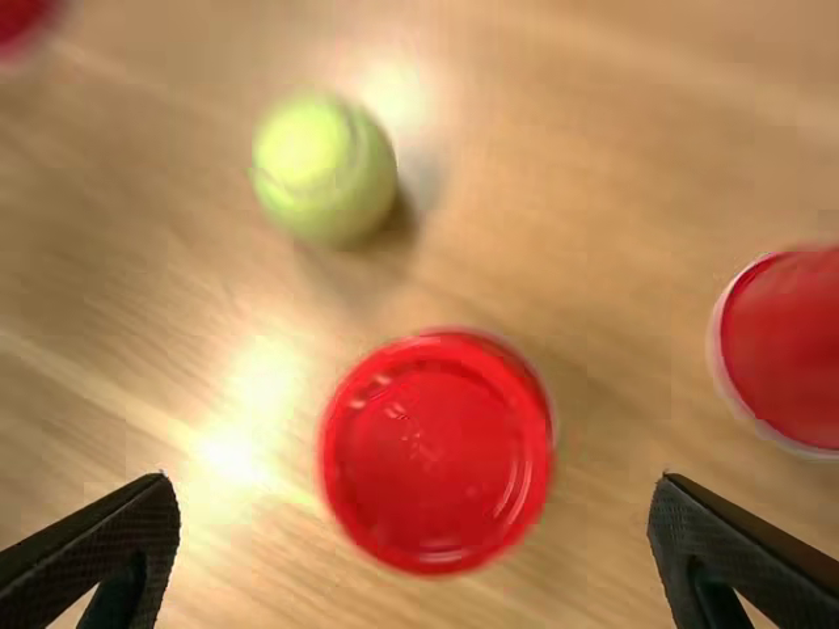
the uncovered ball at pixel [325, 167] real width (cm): 6
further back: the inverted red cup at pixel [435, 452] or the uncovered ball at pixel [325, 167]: uncovered ball
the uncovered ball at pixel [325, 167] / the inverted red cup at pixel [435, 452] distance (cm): 12
